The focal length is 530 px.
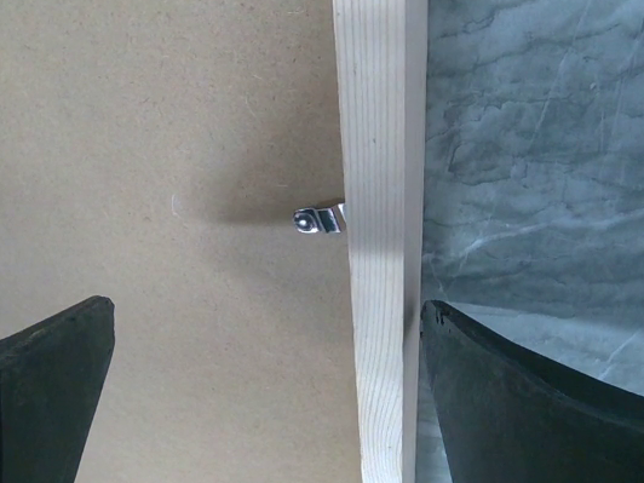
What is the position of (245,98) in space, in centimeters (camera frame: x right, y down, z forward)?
(-2.2, -4.0, 14.6)

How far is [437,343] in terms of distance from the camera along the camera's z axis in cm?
13.7

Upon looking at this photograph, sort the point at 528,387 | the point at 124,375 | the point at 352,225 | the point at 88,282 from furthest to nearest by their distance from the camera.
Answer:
1. the point at 124,375
2. the point at 88,282
3. the point at 352,225
4. the point at 528,387

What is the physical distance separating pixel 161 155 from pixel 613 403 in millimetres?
139

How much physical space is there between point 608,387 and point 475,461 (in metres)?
0.03

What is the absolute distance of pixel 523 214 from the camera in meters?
0.14

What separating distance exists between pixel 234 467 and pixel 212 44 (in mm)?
194

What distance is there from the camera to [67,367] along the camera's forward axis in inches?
4.47

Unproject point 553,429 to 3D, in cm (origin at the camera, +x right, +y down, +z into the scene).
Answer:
(3.3, 2.7, 7.8)

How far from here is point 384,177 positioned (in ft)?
0.42

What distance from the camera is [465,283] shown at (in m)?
0.15

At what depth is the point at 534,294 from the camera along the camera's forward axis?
148mm

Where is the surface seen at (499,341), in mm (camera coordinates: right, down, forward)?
(36, 21, 110)

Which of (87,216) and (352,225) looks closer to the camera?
(352,225)

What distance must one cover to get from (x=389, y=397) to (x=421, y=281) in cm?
3.7

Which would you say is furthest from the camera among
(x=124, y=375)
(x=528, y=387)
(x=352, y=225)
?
(x=124, y=375)

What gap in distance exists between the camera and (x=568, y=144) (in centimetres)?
12.4

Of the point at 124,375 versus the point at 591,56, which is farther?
the point at 124,375

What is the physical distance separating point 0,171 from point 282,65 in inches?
5.42

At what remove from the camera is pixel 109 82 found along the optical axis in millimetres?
160

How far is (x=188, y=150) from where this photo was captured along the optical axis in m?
0.16

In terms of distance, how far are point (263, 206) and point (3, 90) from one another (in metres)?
0.11

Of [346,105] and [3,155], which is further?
[3,155]
